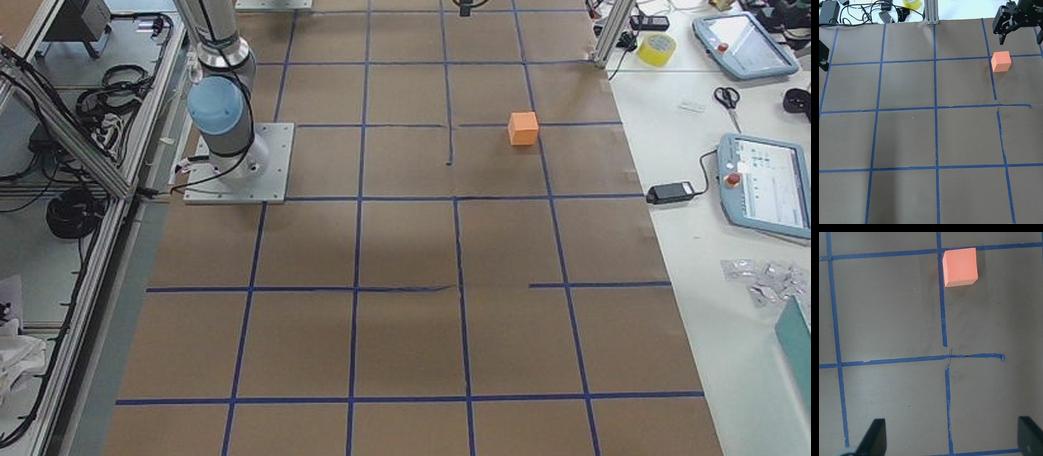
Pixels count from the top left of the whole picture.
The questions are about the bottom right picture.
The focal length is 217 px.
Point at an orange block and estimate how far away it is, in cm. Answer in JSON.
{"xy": [960, 267], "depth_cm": 42.9}
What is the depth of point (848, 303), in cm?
48.8
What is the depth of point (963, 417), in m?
0.512
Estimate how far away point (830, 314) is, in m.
0.489
